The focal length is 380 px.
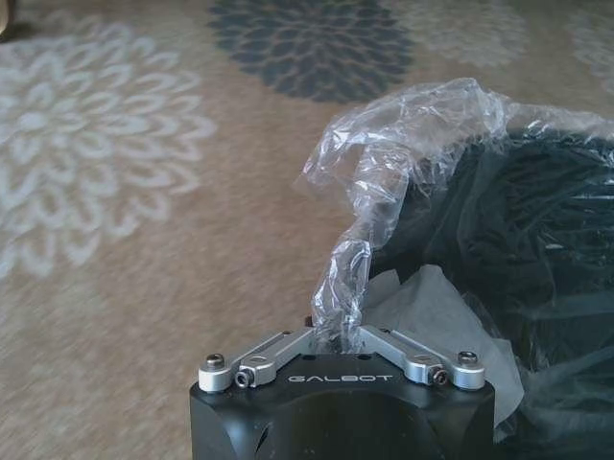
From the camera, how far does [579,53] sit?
830 millimetres

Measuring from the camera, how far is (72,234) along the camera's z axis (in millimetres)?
432

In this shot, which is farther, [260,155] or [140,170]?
[260,155]

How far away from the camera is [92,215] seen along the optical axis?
0.448 m

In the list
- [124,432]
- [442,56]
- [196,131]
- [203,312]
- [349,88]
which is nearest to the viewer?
[124,432]

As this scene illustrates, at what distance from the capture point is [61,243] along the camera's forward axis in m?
0.425

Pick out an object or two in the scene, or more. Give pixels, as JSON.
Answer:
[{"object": "trash bin", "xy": [518, 241]}]

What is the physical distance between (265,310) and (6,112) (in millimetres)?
426

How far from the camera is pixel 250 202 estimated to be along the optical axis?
49.8cm

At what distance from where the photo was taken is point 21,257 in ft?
1.344

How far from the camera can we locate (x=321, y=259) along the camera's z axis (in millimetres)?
482

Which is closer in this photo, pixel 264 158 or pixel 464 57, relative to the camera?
pixel 264 158

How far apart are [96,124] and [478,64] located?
0.685 m

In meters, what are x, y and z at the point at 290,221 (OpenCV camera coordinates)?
(-0.024, -0.017, 0.496)

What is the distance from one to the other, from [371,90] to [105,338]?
54.0 centimetres

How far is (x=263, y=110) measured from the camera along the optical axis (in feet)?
1.885

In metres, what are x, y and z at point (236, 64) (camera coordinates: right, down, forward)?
(-0.117, -0.276, 0.608)

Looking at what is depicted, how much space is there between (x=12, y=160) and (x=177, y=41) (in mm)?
306
